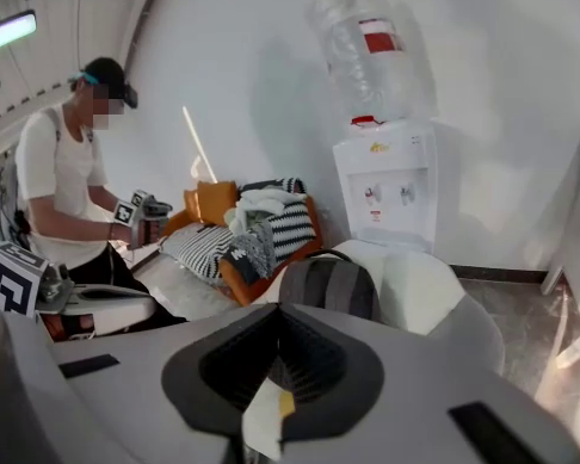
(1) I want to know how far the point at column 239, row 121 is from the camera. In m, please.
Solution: 0.995
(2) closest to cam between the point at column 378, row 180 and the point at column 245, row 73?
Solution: point at column 378, row 180
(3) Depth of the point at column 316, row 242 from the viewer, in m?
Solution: 1.086
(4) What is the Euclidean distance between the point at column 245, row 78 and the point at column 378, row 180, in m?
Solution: 0.934
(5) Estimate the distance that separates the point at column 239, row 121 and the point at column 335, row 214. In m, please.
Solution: 0.847
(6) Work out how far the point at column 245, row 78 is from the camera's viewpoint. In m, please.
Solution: 0.788
